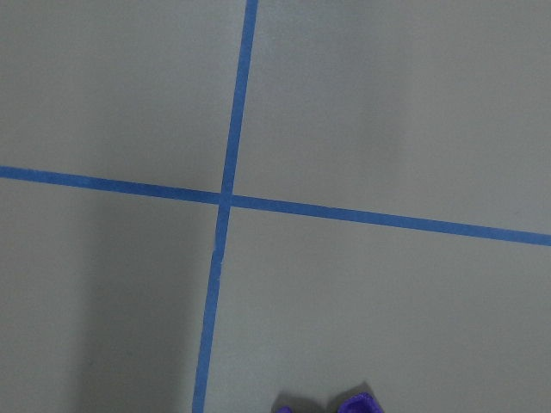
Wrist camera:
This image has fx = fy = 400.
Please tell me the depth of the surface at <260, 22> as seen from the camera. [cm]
Its depth is about 34.4 centimeters.
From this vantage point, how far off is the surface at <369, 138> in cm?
The camera is 34.6 centimeters from the surface at <369, 138>.
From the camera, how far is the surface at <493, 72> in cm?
35.3 centimeters, roughly.
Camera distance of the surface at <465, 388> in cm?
Maybe 34.5 centimeters.
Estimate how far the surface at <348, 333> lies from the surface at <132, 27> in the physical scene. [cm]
Estimated: 32.0 centimeters.
